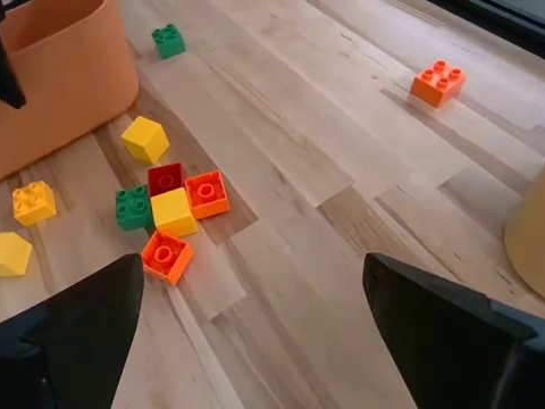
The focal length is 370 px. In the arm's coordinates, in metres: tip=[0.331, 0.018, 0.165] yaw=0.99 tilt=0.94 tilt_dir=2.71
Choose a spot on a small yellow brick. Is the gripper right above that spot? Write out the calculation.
Small yellow brick: at (143, 135)
Going straight down, the gripper lands at: (288, 363)
Error right in the picture ≈ -0.116 m
Error up in the picture ≈ 0.199 m
Picture right, in the arm's axes = (cos(yaw), sin(yaw)) = (cos(0.99), sin(0.99)) = (0.549, 0.836)
Picture up, in the arm's axes = (-sin(yaw), cos(yaw)) = (-0.836, 0.549)
Move = error right * picture right + error up * picture up = -0.116 * (0.549, 0.836) + 0.199 * (-0.836, 0.549) = (-0.230, 0.012) m
Target = tip + move = (0.331, 0.018) + (-0.230, 0.012) = (0.101, 0.030) m
Length of the move = sqrt((-0.230)^2 + 0.012^2) = 0.230 m
Lined up (within 0.02 m)? 0.230 >= 0.02, so no
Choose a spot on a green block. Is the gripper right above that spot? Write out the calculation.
Green block: at (166, 35)
Going straight down, the gripper lands at: (288, 363)
Error right in the picture ≈ -0.110 m
Error up in the picture ≈ 0.364 m
Picture right, in the arm's axes = (cos(yaw), sin(yaw)) = (cos(0.99), sin(0.99)) = (0.549, 0.836)
Picture up, in the arm's axes = (-sin(yaw), cos(yaw)) = (-0.836, 0.549)
Move = error right * picture right + error up * picture up = -0.110 * (0.549, 0.836) + 0.364 * (-0.836, 0.549) = (-0.365, 0.108) m
Target = tip + move = (0.331, 0.018) + (-0.365, 0.108) = (-0.034, 0.126) m
Length of the move = sqrt((-0.365)^2 + 0.108^2) = 0.381 m
Lined up (within 0.02 m)? 0.381 >= 0.02, so no
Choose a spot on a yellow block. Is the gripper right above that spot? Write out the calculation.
Yellow block: at (0, 260)
Going straight down, the gripper lands at: (288, 363)
Error right in the picture ≈ -0.228 m
Error up in the picture ≈ 0.080 m
Picture right, in the arm's axes = (cos(yaw), sin(yaw)) = (cos(0.99), sin(0.99)) = (0.549, 0.836)
Picture up, in the arm's axes = (-sin(yaw), cos(yaw)) = (-0.836, 0.549)
Move = error right * picture right + error up * picture up = -0.228 * (0.549, 0.836) + 0.080 * (-0.836, 0.549) = (-0.192, -0.147) m
Target = tip + move = (0.331, 0.018) + (-0.192, -0.147) = (0.139, -0.129) m
Length of the move = sqrt((-0.192)^2 + (-0.147)^2) = 0.242 m
Lined up (within 0.02 m)? 0.242 >= 0.02, so no
